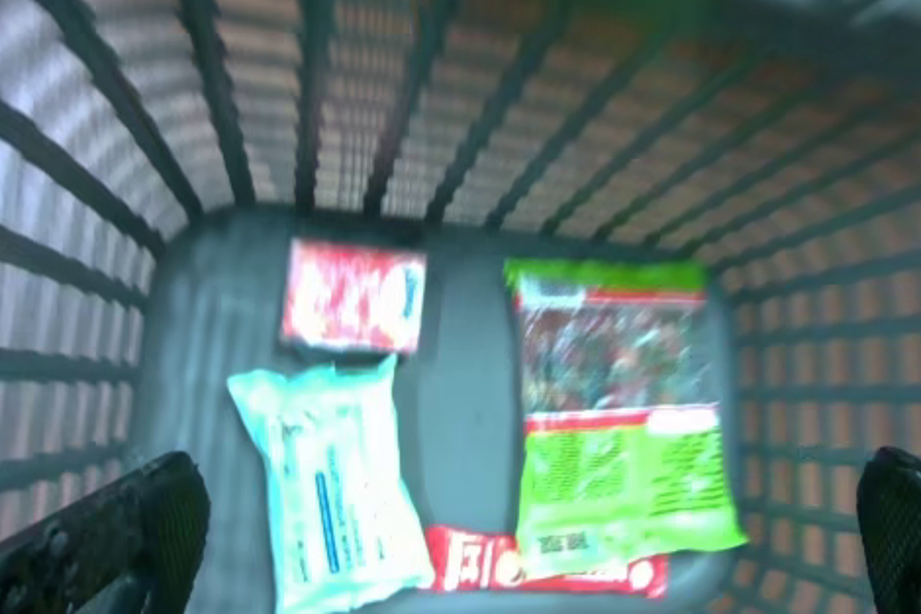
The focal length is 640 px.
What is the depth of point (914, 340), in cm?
32.7
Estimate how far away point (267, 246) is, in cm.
36.5
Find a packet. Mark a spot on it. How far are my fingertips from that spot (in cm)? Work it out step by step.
Where the fingertips would meet: at (530, 487), depth: about 9.5 cm
Packet: at (320, 414), depth: about 34.8 cm
Ahead = object depth - fingertip depth = 34.8 - 9.5 = 25.3 cm
Right of the fingertips: about -11.8 cm
Down from the fingertips: about 5.0 cm
Straight-line distance = sqrt(ahead^2 + right^2 + down^2) = sqrt(25.3^2 + (-11.8)^2 + 5.0^2) = 28.4 cm
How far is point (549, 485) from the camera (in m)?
0.37
